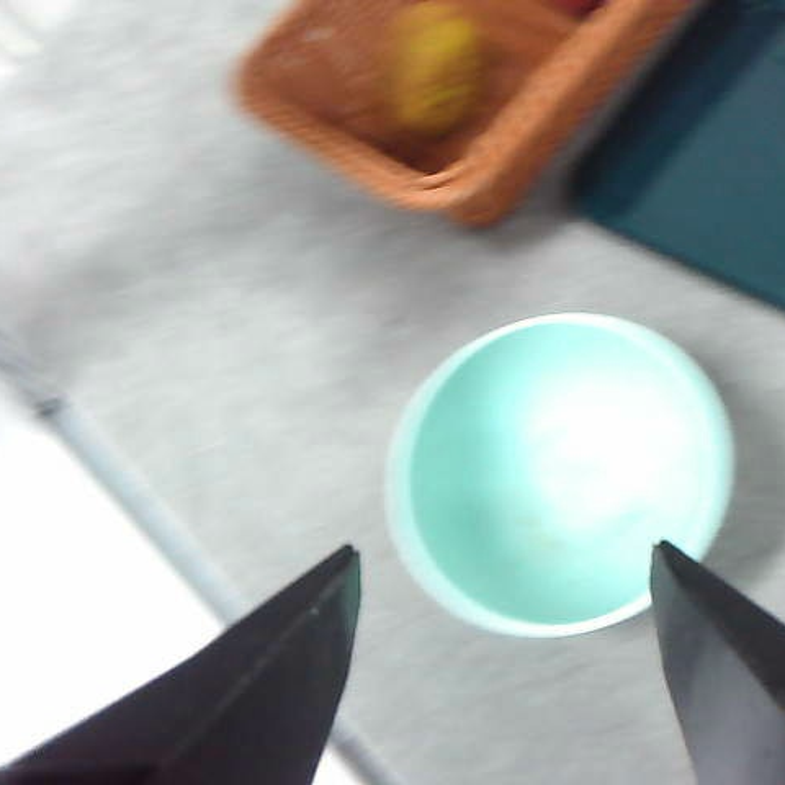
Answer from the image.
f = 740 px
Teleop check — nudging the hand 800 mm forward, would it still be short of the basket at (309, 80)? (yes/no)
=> no
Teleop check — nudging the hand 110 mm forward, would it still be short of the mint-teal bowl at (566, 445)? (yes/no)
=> yes
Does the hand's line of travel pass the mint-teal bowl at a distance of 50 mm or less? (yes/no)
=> no
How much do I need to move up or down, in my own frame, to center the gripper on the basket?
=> up: 84 mm
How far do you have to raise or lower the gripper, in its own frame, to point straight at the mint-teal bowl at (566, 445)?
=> down: 66 mm
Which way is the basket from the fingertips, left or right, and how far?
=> left: 111 mm
